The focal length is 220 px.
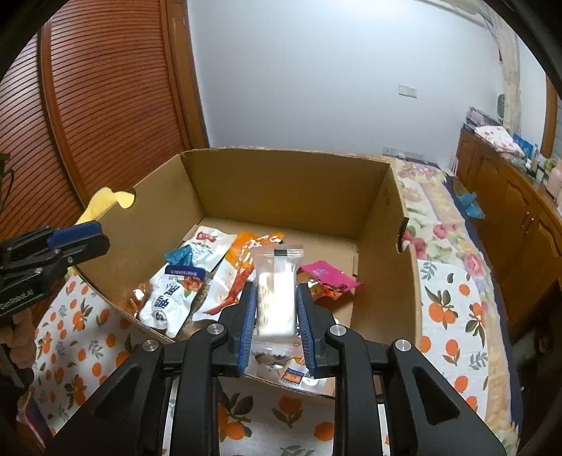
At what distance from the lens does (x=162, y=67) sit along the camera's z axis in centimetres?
76.2

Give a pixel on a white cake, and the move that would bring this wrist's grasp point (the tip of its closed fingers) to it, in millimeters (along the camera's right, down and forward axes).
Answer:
(276, 298), offset (-1, -1, -18)

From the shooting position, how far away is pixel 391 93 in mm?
1337

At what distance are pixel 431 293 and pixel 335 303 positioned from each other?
5.30 inches

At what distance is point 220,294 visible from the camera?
22.2cm

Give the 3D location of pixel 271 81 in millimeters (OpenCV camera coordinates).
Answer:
(-33, -1337, 1578)

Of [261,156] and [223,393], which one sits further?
[261,156]

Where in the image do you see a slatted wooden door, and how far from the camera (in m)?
(116, 105), 0.610 m

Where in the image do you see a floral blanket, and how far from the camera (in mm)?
[439, 210], 752 mm

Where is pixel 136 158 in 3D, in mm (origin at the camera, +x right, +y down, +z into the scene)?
(-640, -341, 803)

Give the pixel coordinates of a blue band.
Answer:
(184, 270)

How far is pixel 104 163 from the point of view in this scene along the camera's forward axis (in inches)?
25.31

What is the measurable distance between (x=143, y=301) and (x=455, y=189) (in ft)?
6.59

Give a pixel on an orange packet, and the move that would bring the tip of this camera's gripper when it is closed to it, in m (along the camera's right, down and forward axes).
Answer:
(242, 256), offset (-0.041, -0.007, 0.136)

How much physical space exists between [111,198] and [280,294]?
686mm

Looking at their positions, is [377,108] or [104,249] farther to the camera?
[377,108]

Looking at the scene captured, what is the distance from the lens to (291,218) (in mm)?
319

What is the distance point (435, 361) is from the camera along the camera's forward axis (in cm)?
15.4

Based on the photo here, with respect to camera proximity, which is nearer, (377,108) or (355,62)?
(355,62)

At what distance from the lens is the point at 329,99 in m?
1.57

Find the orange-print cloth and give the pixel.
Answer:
[453, 316]

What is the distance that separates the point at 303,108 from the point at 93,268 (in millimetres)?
1949

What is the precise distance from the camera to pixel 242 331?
0.08 m
